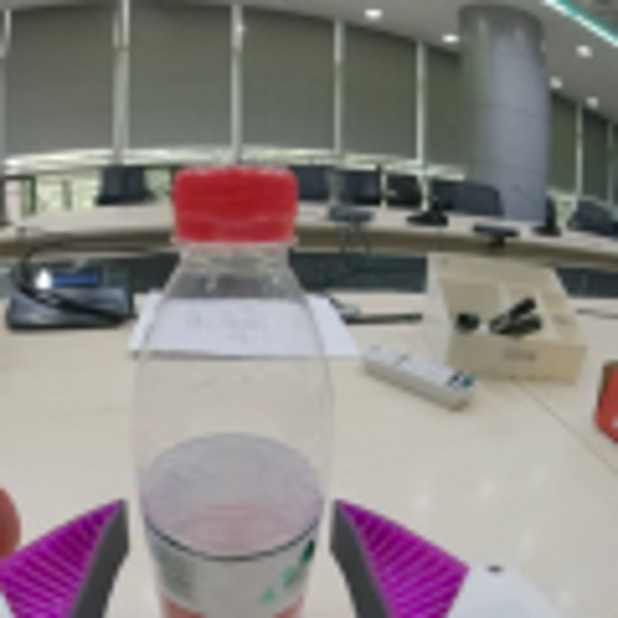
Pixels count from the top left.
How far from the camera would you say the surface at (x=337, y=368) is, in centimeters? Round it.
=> 54 centimeters
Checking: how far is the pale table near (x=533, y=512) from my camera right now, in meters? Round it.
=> 0.30 meters
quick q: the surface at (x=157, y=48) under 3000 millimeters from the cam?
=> no
